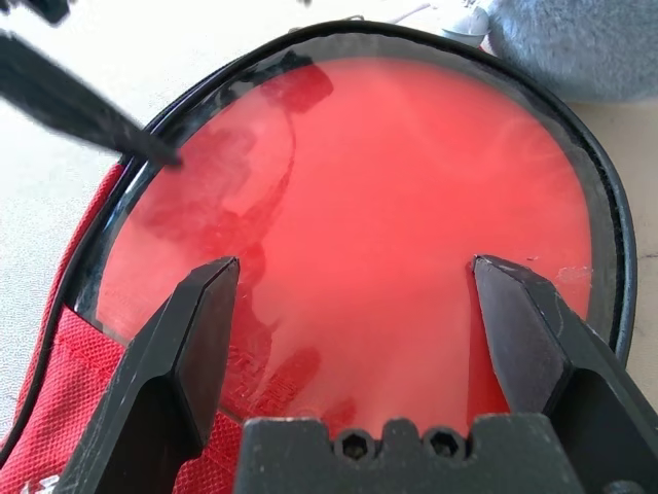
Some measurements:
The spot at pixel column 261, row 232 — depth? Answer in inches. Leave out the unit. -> 5.9
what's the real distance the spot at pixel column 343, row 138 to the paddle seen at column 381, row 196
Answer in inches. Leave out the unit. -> 1.2
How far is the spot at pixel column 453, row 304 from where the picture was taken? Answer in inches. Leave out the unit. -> 5.2
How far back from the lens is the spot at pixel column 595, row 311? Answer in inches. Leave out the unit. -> 5.2
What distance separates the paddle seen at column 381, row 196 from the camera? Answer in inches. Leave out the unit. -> 5.9
